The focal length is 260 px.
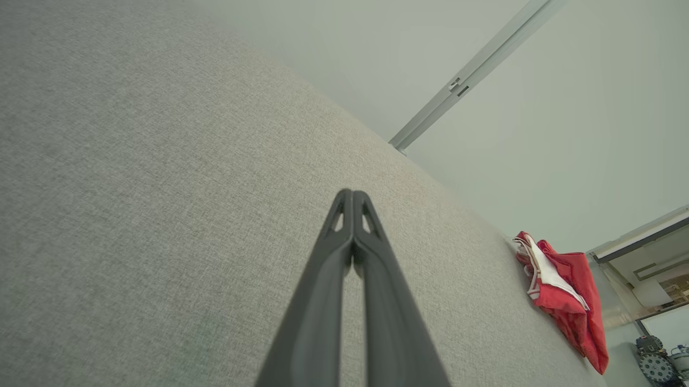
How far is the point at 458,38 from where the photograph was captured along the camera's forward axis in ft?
1.99

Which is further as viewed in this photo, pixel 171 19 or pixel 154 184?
pixel 171 19

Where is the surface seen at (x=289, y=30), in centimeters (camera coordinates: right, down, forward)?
(-13.5, -37.2, 62.3)

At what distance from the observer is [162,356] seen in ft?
0.42

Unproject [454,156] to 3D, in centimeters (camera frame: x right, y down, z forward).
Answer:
(33.7, -8.9, 81.8)

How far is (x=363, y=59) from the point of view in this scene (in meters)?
0.65

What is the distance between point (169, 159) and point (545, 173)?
997 mm

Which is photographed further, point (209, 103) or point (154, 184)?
point (209, 103)

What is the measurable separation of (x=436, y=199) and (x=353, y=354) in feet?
0.97

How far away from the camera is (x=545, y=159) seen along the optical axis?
2.610 ft

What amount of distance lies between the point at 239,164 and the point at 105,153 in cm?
8.6

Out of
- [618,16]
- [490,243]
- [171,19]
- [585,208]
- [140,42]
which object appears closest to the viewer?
[140,42]

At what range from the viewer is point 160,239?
153mm

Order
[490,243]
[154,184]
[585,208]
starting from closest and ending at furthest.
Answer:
[154,184]
[490,243]
[585,208]

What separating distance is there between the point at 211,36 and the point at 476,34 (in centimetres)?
56.8

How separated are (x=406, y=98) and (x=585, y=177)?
2.142ft

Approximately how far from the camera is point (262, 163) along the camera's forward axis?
23.4cm

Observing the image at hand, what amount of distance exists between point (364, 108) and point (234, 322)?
0.66 meters

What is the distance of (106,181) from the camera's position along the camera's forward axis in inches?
6.00

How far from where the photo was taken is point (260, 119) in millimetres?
269

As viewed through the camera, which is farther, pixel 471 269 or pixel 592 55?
pixel 592 55

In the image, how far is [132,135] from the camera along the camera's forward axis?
0.582 feet

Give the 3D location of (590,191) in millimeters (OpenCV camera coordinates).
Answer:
(818, 22, 853)
